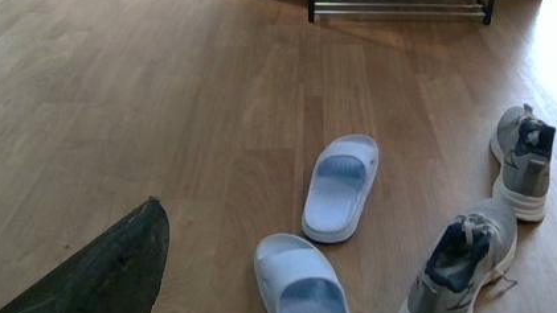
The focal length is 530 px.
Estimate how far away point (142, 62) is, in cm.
121.8
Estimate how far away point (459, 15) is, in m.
1.47
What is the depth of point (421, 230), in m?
0.78
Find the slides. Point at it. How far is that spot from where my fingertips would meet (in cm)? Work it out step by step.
Where the fingertips would meet: at (377, 216), depth ≈ 10.2 cm
Slides: at (340, 188), depth ≈ 81.3 cm
Ahead = object depth - fingertip depth = 81.3 - 10.2 = 71.1 cm
Right of the fingertips ≈ 0.7 cm
Down from the fingertips ≈ 10.6 cm
Straight-line distance = sqrt(ahead^2 + right^2 + down^2) = sqrt(71.1^2 + 0.7^2 + 10.6^2) = 71.9 cm
